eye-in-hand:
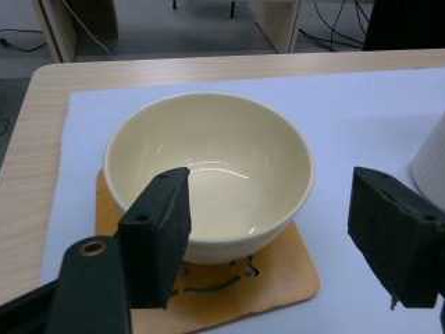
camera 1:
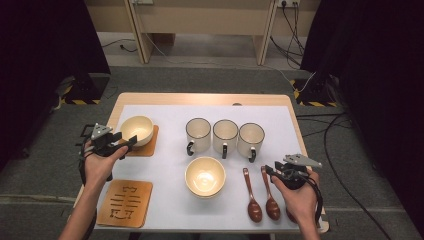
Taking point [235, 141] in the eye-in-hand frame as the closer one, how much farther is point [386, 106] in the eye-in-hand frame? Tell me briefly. 4.4 inches farther.
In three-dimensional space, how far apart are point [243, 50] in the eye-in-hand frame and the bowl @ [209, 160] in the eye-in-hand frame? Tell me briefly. 69.1 inches
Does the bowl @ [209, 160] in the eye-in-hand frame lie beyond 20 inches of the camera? No.
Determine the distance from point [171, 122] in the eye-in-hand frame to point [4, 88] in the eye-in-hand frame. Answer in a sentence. It comes to 61.3 inches.
